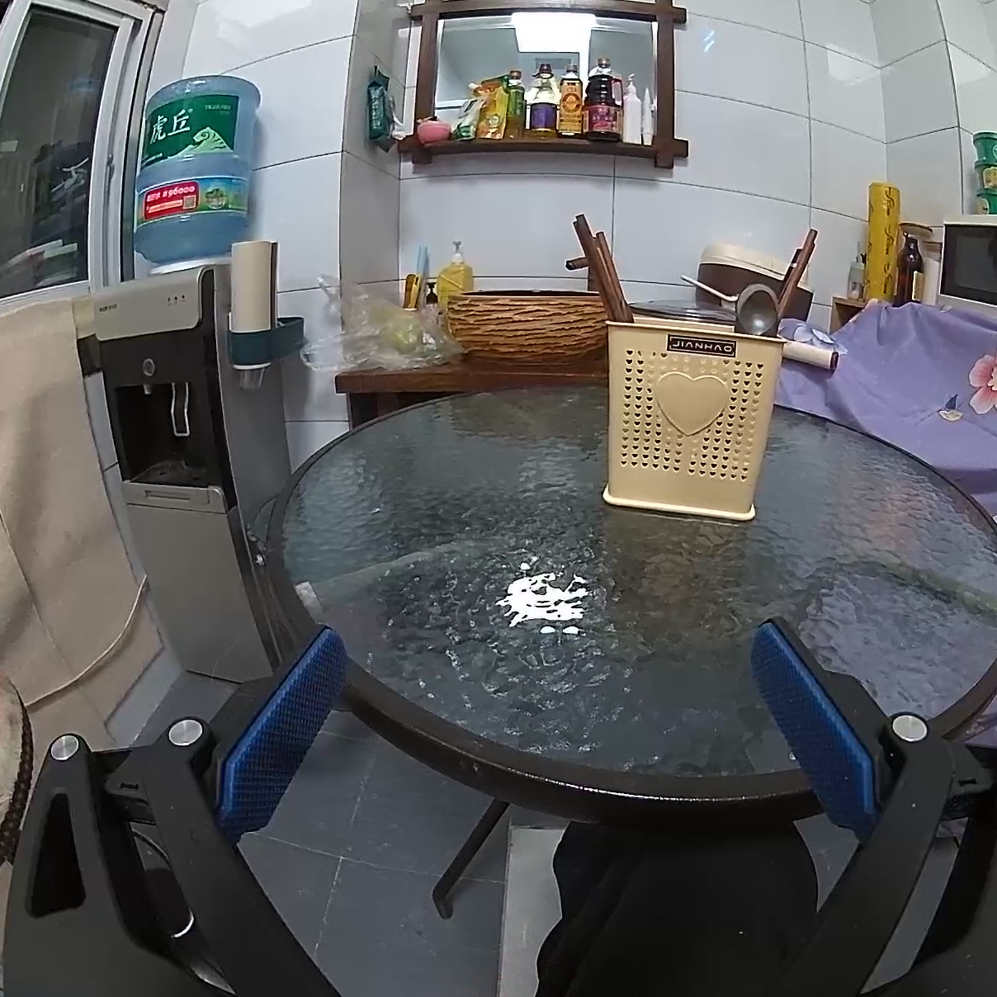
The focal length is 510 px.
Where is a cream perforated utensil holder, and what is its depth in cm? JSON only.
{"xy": [691, 391], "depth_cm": 38.0}
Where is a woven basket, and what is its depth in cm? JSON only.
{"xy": [517, 328], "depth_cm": 95.9}
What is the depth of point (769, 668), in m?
0.098
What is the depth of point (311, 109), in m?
0.780
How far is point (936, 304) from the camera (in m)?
0.940
